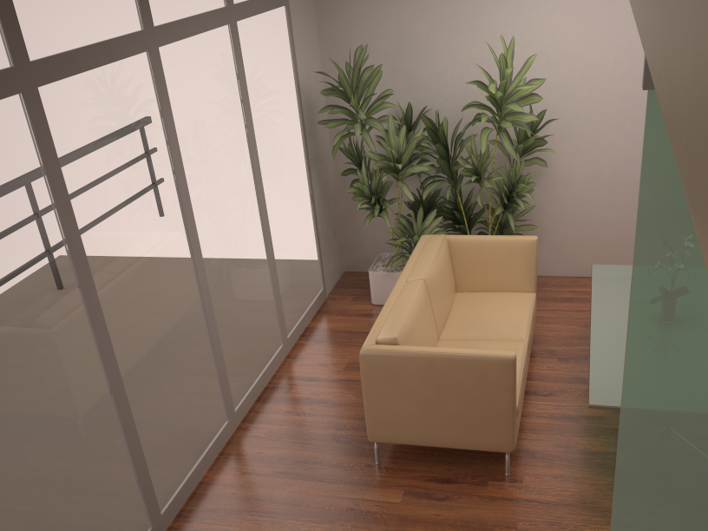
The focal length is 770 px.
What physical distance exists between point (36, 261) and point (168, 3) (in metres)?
1.74

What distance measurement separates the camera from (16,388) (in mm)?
3081

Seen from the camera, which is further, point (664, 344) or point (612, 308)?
point (612, 308)

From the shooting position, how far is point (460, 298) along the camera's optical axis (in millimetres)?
5636

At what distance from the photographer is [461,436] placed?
429cm

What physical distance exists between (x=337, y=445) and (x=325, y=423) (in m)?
0.27

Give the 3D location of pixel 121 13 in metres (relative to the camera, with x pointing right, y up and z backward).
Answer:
(-1.10, 1.19, -3.84)

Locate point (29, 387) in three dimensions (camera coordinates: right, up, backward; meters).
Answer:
(-1.34, -0.50, -3.15)

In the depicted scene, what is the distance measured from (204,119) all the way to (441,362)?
199cm

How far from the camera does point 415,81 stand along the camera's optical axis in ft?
21.2

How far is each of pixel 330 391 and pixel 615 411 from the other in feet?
6.33

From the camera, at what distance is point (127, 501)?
150 inches

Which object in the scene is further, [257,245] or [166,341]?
[257,245]

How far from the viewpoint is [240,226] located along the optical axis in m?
5.11

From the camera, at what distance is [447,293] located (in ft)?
17.5

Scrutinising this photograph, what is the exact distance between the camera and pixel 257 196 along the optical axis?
17.6 feet

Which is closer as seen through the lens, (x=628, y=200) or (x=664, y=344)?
(x=664, y=344)

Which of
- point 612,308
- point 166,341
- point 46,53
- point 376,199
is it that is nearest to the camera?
point 46,53

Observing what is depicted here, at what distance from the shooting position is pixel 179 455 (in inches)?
170

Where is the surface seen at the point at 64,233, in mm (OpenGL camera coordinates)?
(-1251, 132, -3385)

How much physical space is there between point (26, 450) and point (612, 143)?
16.2 feet

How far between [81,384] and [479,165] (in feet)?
10.9

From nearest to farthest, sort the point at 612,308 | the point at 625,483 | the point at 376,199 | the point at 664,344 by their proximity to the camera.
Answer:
the point at 664,344, the point at 625,483, the point at 612,308, the point at 376,199
